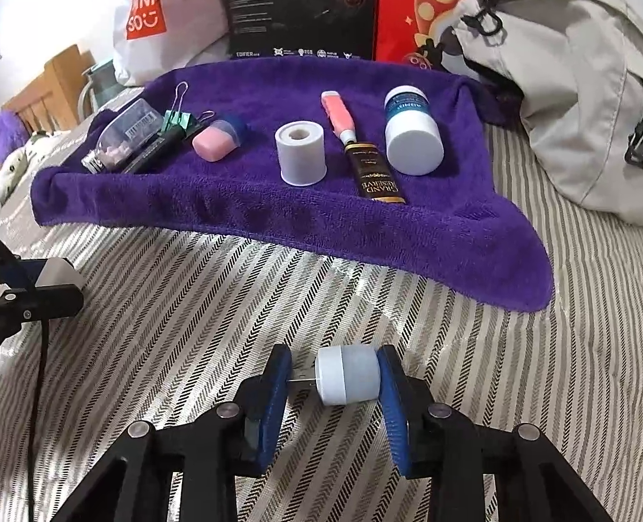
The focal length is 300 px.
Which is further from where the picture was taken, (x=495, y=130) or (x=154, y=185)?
(x=495, y=130)

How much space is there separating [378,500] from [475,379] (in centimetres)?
6.7

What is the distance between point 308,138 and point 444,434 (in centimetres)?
15.6

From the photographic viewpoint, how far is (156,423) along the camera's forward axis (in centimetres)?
10.6

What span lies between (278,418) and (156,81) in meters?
0.370

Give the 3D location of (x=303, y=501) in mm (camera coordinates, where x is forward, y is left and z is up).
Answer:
(89, 8, -92)

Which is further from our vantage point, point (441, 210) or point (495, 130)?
point (495, 130)

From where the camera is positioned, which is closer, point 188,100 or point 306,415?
point 306,415

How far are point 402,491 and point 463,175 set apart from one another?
17.5 cm

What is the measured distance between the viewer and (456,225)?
115mm

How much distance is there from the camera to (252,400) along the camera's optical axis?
82 millimetres

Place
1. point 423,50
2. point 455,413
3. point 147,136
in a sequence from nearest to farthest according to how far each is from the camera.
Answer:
1. point 455,413
2. point 147,136
3. point 423,50

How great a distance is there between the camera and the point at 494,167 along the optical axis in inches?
7.92

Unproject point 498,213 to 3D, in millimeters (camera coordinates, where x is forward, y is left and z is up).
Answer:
(115, -77, 22)

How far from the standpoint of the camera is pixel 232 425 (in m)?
0.070

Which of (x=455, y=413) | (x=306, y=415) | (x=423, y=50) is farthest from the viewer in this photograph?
(x=423, y=50)

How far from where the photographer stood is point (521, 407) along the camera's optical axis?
0.103m

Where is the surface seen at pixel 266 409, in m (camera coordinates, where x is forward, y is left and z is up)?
(0.078, 0.016, -0.042)

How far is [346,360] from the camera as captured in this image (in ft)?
0.342

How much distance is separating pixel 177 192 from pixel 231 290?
0.061 metres

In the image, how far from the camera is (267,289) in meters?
0.146

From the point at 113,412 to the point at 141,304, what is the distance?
62 millimetres

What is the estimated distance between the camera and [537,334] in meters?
0.122
